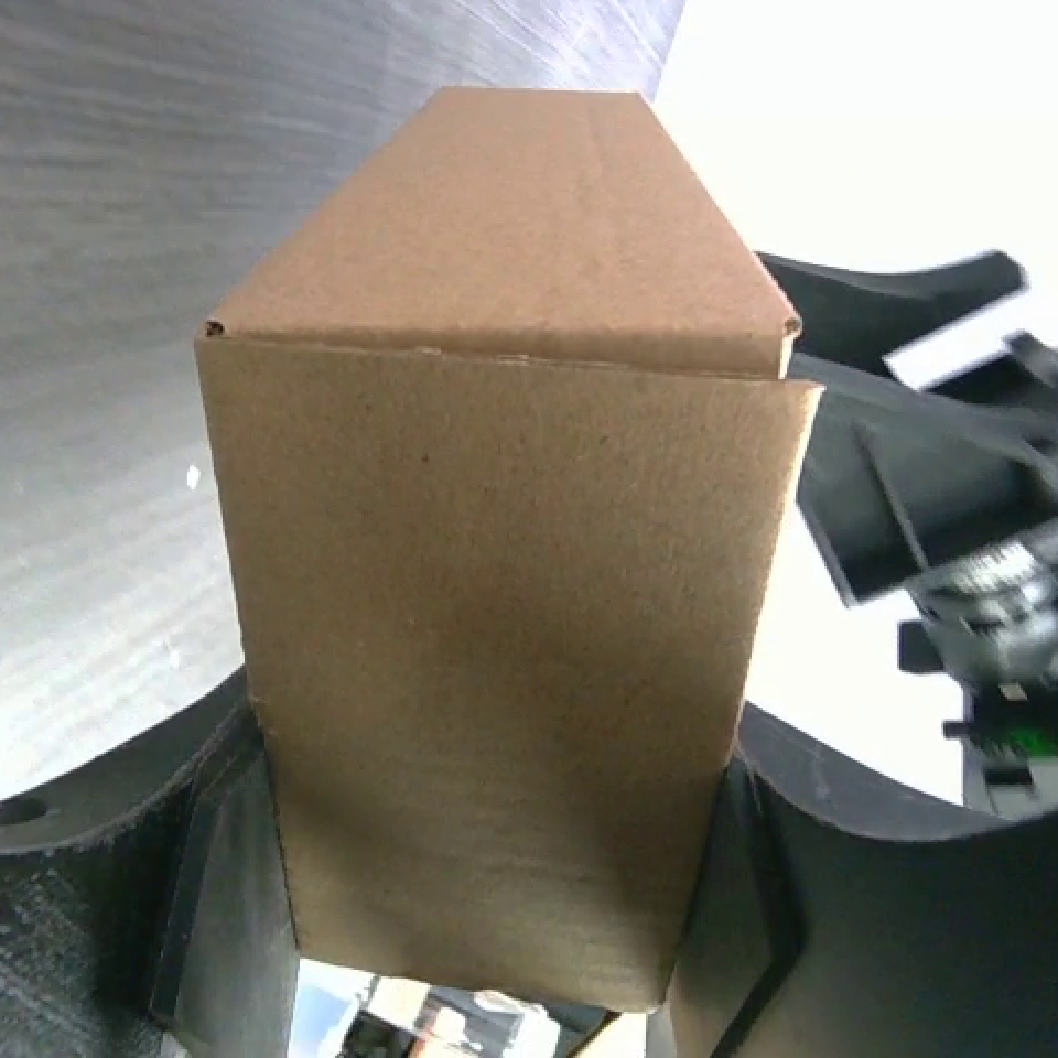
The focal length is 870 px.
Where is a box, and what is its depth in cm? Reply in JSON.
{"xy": [508, 424], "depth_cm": 8.1}
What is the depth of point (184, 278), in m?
0.194
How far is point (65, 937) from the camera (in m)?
0.080
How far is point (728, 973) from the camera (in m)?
0.100
